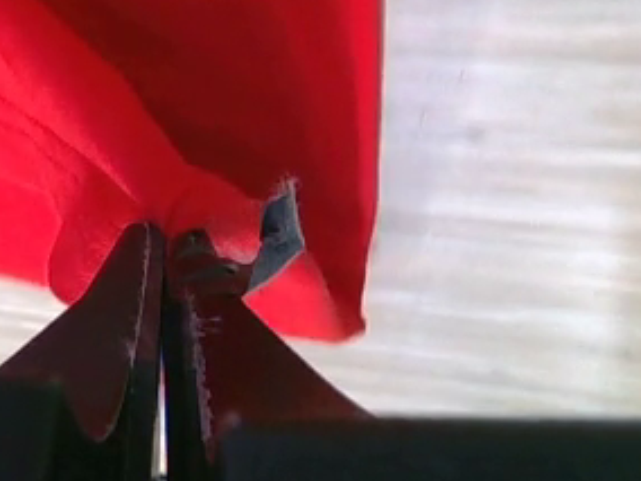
**Question:** Quick one: depth of the spot at pixel column 208, row 385 in centimetres? Tell me briefly.
**Answer:** The depth is 8.0 centimeters.

**Question:** Which is further into the scene, the spot at pixel column 621, row 84 or the spot at pixel column 380, row 290? Tell me briefly.
**Answer:** The farther one is the spot at pixel column 380, row 290.

**Question:** What is the direct line distance between the spot at pixel column 621, row 84 and the spot at pixel column 208, row 385 in centimetres? Tell me briefly.
**Answer:** approx 16.9 centimeters

**Question:** I'd like the distance from the camera to the spot at pixel column 569, row 301. Use centimetres. Tell me briefly.
**Answer:** Roughly 28.8 centimeters from the viewpoint.

